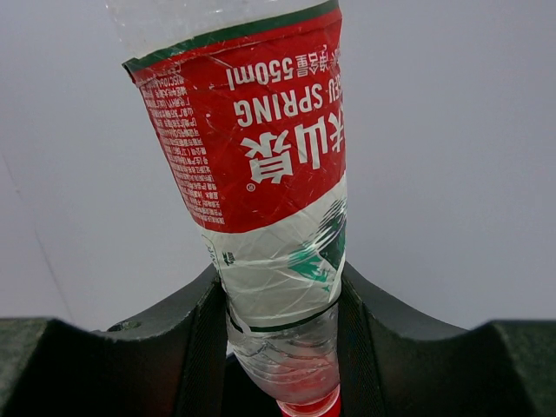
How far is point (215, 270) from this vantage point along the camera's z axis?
0.389ft

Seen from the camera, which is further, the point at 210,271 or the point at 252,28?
the point at 210,271

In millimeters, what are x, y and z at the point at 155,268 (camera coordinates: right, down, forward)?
(-171, 71, 449)

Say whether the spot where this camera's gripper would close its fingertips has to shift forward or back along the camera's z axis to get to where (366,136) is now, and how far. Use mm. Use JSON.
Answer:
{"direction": "forward", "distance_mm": 117}

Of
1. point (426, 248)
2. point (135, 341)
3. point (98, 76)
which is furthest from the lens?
point (98, 76)

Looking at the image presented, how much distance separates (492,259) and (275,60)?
248 mm

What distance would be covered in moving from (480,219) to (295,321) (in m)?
0.199

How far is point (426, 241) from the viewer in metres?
0.270

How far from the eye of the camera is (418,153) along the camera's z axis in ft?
0.828

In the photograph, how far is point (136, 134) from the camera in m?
0.387

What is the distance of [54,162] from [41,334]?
543mm

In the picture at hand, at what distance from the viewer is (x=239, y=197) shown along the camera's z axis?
3.39 inches

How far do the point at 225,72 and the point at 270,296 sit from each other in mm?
63

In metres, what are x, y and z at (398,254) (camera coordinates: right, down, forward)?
(0.095, 0.034, 0.285)

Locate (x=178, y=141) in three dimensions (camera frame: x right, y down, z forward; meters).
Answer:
(-0.026, -0.018, 0.082)

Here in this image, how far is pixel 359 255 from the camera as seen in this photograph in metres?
0.303

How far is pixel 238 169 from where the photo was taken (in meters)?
0.082

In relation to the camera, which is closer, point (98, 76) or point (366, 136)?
point (366, 136)

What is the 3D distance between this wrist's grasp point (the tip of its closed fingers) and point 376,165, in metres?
0.152

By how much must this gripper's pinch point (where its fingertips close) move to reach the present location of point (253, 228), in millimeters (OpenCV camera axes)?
(-7, -14, -59)

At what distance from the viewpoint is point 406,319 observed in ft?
0.252

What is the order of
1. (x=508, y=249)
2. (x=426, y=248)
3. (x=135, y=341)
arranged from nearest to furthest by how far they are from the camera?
(x=135, y=341) → (x=508, y=249) → (x=426, y=248)

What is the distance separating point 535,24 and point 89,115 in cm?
44.4

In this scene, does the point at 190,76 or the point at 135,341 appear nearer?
the point at 135,341

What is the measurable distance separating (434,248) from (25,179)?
591 mm

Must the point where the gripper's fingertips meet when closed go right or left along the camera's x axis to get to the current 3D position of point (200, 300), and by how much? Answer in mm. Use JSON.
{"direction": "left", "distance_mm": 22}

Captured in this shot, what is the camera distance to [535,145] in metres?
0.218
